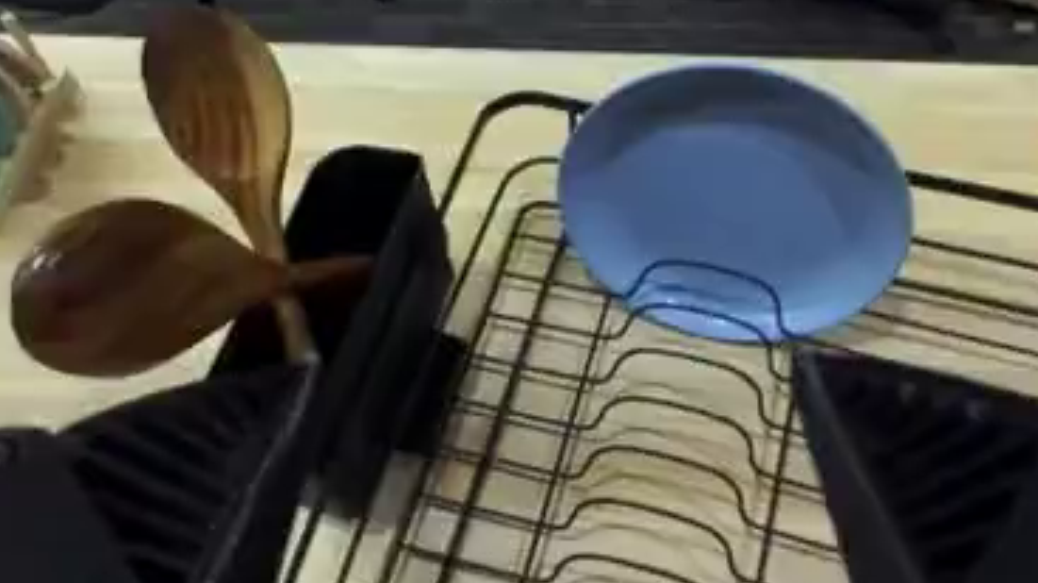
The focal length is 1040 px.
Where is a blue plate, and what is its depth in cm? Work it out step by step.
Location: (731, 179)
Edges: (561, 203), (909, 203)
Size in pixels = 909 - 561 = 348 px
True size ~ 17.4 cm
Distance = focal length * true size / size in pixels = 1040 * 17.4 / 348 = 52.0 cm
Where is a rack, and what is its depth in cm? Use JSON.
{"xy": [603, 541], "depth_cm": 52.5}
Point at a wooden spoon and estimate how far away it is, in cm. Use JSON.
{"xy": [140, 275], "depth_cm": 36.2}
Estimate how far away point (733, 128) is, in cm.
50.4
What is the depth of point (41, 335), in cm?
34.2
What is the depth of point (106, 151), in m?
0.673
